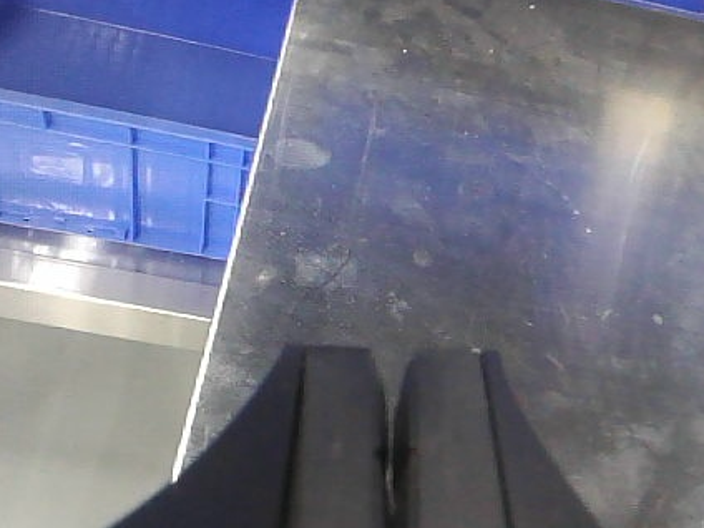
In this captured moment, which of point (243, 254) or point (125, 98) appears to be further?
point (125, 98)

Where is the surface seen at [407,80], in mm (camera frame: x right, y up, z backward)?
(27, 89, -396)

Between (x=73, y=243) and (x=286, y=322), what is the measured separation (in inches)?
21.24

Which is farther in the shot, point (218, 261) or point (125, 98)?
point (125, 98)

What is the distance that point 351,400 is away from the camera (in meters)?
0.10

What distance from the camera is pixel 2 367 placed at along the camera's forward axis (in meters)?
1.15

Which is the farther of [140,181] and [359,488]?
[140,181]

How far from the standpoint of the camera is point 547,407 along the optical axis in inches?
11.57

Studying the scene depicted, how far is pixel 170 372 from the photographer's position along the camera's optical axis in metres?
1.18

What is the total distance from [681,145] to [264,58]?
2.292 ft

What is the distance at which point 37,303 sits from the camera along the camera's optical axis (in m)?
0.75

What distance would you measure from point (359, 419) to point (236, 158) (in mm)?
596

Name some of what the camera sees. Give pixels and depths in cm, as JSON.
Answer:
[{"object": "worktop", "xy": [552, 231], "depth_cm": 35.2}, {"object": "blue crate", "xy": [72, 63], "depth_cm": 94.7}]

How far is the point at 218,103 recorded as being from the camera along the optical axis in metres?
0.95

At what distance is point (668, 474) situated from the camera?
0.29 metres

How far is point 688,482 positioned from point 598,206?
12.9cm

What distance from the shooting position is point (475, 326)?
1.020 feet

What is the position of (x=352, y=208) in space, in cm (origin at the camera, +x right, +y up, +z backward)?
(0.0, 2.3, -33.8)
